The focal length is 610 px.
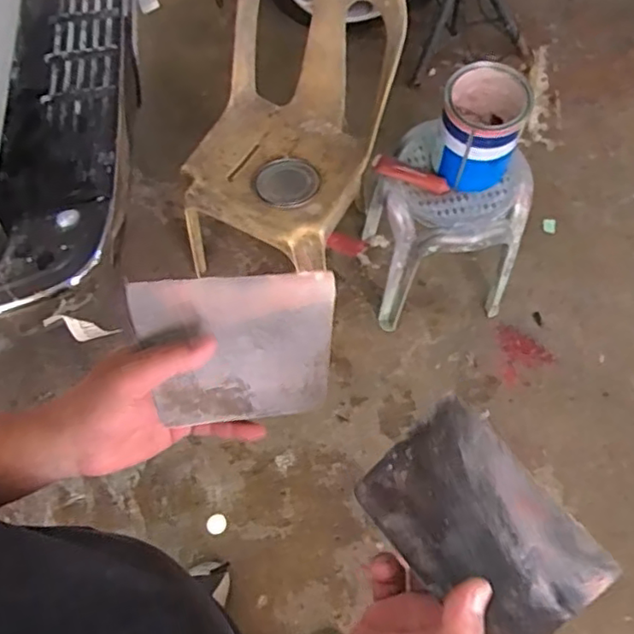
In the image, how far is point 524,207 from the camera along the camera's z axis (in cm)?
135.7

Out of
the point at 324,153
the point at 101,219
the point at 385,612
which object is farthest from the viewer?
the point at 324,153

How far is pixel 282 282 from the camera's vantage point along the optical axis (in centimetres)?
43.2

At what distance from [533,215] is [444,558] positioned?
163.5cm

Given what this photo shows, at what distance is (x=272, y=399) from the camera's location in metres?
0.424

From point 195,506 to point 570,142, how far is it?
5.114ft

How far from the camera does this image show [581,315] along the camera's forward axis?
1671 millimetres

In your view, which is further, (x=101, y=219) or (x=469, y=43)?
(x=469, y=43)

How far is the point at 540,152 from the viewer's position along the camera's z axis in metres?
1.924

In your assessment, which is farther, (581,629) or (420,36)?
(420,36)

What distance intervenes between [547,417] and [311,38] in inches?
43.55

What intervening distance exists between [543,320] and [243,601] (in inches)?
41.98

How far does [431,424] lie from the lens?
39.6 centimetres

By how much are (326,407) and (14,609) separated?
1288 millimetres

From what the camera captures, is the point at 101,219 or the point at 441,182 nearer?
the point at 101,219

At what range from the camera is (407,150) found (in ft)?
4.584

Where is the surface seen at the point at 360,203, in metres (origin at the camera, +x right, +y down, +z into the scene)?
(0.129, -0.338, 1.825)

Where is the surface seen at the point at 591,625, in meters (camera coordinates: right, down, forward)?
(0.596, 0.670, 1.325)

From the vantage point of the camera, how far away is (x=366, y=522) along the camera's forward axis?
4.685ft

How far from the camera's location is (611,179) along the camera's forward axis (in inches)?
75.51

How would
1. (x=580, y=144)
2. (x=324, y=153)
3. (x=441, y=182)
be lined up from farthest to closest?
(x=580, y=144) > (x=324, y=153) > (x=441, y=182)

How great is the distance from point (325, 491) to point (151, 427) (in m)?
1.153

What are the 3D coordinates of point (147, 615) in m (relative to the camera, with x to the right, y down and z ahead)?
(-0.107, 0.188, 0.385)
